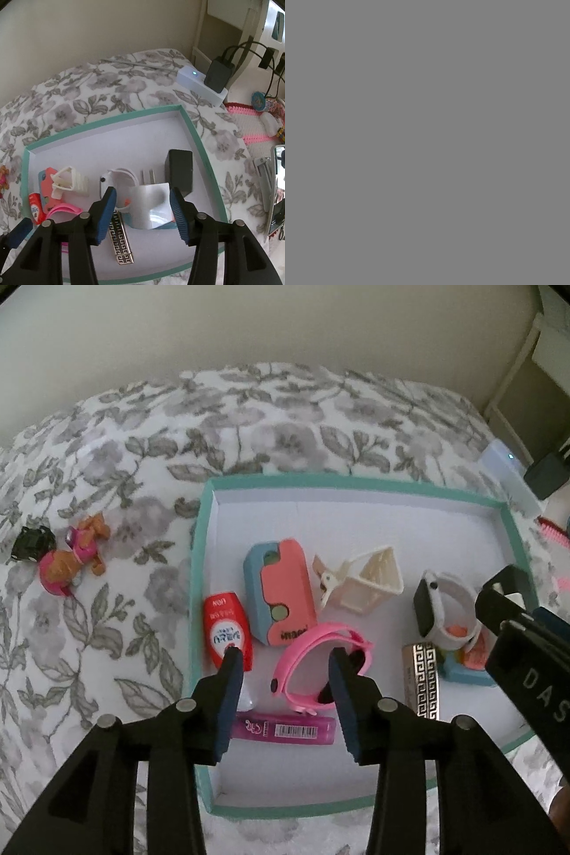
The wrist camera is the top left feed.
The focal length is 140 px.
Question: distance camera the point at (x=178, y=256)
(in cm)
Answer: Roughly 13.3 centimetres.

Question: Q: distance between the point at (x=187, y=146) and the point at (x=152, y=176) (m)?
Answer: Roughly 0.074 metres.

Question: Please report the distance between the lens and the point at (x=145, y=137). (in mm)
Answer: Roughly 217 millimetres.

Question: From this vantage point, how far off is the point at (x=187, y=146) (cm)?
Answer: Roughly 21.0 centimetres.

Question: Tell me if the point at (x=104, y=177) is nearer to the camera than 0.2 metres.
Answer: Yep.

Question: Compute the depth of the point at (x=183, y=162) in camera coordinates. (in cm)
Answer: Roughly 15.1 centimetres.

